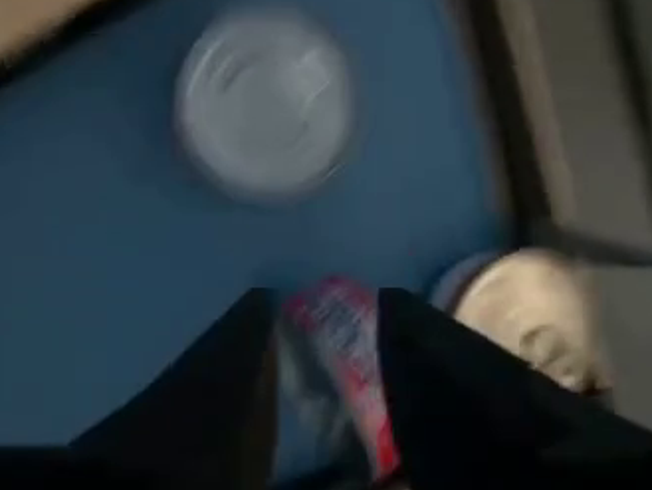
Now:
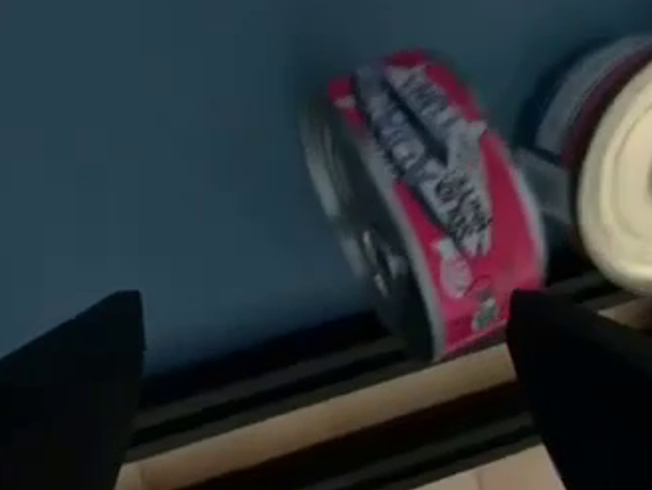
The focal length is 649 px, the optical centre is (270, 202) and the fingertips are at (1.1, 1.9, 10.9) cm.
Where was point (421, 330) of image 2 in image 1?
[361, 462]
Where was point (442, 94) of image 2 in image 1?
[356, 299]
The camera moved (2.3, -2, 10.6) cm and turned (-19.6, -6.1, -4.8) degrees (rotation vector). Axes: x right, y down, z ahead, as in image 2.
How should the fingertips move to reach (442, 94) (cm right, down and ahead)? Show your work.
Same point in image 1: (356, 299)
Lens distortion: small, but the parallax is too slight for a reliable depth
Estimated depth ≈ 15.8 cm
Right of the camera = (x - centre x) * depth / focal length = (442 - 270) * 15.8 / 649 = 4.2 cm
Down from the camera = (y - centre y) * depth / focal length = (94 - 202) * 15.8 / 649 = -2.6 cm
From the fingertips = (right, down, depth) - fingertips = (4.2, -2.6, 15.8) - (1.1, 1.9, 10.9) = (3.1, -4.5, 4.9) cm
Between the fingers? no
